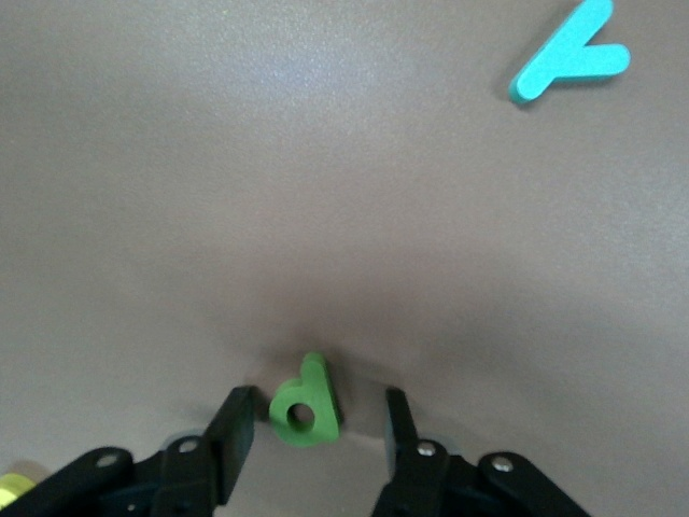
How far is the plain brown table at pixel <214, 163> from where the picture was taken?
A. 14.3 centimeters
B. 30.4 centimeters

A

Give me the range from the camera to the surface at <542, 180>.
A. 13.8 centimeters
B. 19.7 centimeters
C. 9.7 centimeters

A

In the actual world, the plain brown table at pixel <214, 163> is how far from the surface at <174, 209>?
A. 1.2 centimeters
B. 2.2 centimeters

B

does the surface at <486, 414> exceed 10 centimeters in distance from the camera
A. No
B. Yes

B

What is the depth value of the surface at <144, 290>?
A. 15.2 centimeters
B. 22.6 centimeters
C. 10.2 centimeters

A

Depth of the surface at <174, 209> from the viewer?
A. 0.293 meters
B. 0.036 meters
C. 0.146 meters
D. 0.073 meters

C

